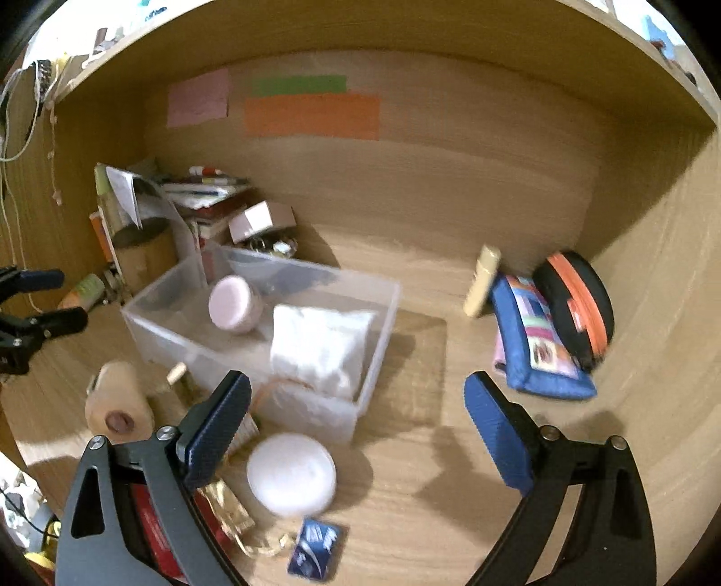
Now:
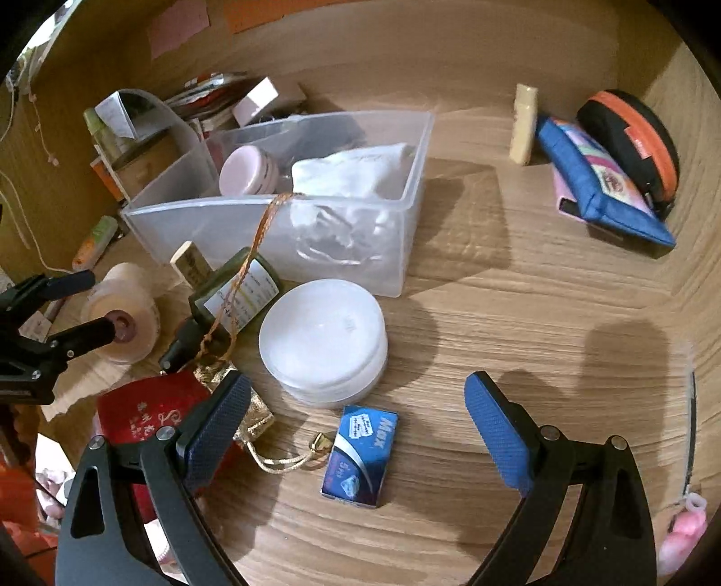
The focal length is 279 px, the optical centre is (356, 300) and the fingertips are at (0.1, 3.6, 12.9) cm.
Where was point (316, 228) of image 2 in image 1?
[290, 387]
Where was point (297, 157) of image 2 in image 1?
[280, 293]
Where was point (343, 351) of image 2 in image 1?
[307, 488]
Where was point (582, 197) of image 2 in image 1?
[510, 370]
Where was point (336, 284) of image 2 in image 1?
[304, 441]
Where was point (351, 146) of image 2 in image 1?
[328, 296]
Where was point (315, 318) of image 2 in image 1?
[289, 464]
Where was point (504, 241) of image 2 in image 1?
[438, 403]
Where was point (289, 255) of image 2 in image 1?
[266, 401]
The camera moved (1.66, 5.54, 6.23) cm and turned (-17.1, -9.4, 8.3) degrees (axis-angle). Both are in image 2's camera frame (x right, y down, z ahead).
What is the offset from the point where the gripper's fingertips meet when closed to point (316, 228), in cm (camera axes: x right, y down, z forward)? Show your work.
Match in image 1: (290, 387)
Lens distortion: too large to triangulate
Depth by eye ≈ 14.3 cm
Right of the camera = (x - centre x) * depth / focal length = (316 - 356) * 14.3 / 279 = -2.1 cm
Down from the camera = (y - centre y) * depth / focal length = (228 - 300) * 14.3 / 279 = -3.7 cm
Offset = (right, down, depth) - fingertips = (-2.1, -3.7, 14.3) - (0.1, 3.6, 12.9) = (-2.2, -7.3, 1.4) cm
Between the fingers? no
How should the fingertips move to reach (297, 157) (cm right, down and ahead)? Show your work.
Match in image 1: (280, 293)
Lens distortion: too large to triangulate
Depth by eye ≈ 27.9 cm
Right of the camera ≈ -6.6 cm
Down from the camera ≈ -16.0 cm
Offset = (right, down, depth) - fingertips = (-6.6, -16.0, 27.9) - (0.1, 3.6, 12.9) = (-6.7, -19.6, 15.0) cm
Between the fingers? no
